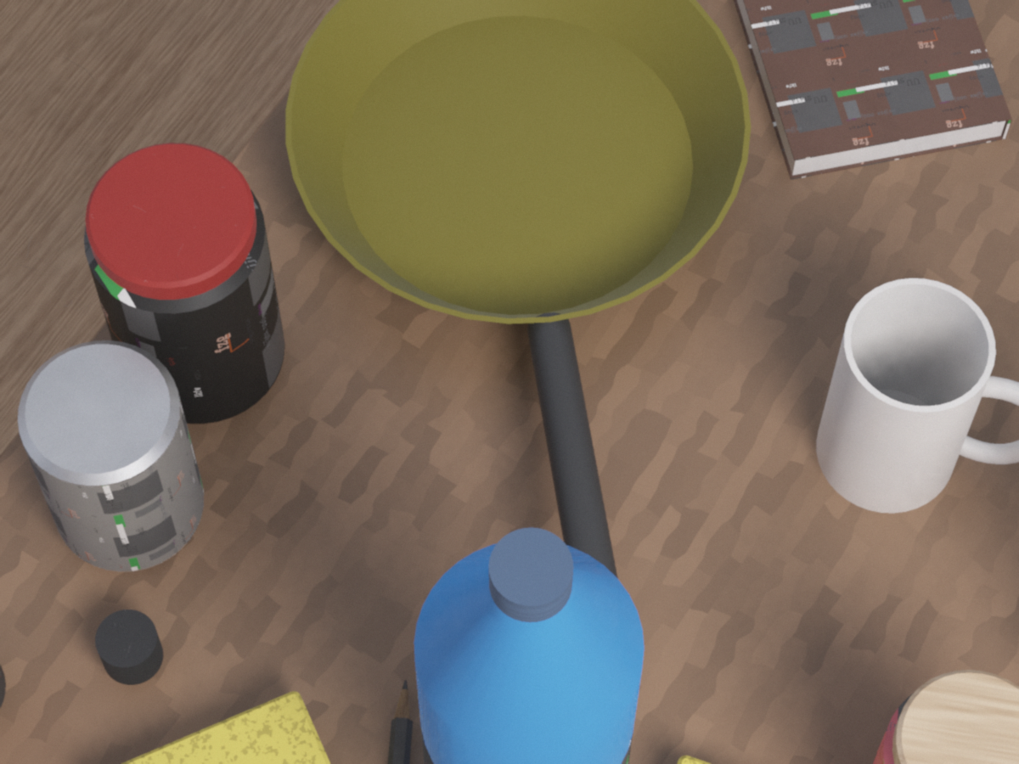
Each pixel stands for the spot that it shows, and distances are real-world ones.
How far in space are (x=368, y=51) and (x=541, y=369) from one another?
22.7 centimetres

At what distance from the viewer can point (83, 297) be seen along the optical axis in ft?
7.062

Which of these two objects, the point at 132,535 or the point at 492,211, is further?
the point at 492,211

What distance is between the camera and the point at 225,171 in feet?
3.754

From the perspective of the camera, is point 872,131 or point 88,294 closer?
point 872,131

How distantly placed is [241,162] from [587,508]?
0.298 m

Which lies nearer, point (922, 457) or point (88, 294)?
point (922, 457)

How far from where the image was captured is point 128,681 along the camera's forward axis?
1177 millimetres

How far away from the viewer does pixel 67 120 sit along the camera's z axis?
223.4 cm

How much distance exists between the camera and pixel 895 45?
132.4cm

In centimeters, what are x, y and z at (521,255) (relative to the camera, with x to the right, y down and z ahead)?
(0.6, -6.6, 128.4)

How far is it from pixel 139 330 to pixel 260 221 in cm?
7.6

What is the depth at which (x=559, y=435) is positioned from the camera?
3.871ft

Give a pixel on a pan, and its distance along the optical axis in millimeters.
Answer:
[521,171], 1307 millimeters

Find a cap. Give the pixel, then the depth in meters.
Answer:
(129, 647), 1.164 meters

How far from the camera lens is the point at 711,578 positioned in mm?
1207

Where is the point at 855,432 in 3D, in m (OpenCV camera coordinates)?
(0.163, 0.024, 1.166)

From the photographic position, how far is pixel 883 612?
3.935 feet

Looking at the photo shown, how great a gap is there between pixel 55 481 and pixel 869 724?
0.398 metres
